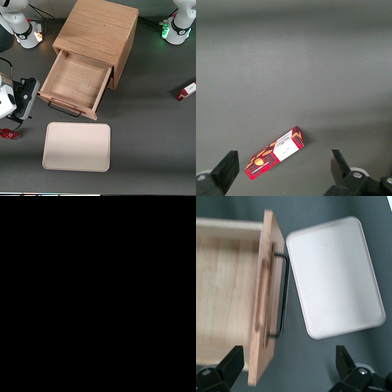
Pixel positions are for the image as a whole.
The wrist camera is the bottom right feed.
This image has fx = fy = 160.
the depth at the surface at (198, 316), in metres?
About 0.401m
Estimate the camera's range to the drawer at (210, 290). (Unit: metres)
About 0.401m
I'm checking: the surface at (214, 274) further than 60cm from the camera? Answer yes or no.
No
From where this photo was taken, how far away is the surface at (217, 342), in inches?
About 15.3in
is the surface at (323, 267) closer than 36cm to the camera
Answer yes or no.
No
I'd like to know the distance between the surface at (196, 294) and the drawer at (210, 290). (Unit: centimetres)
About 4.0cm
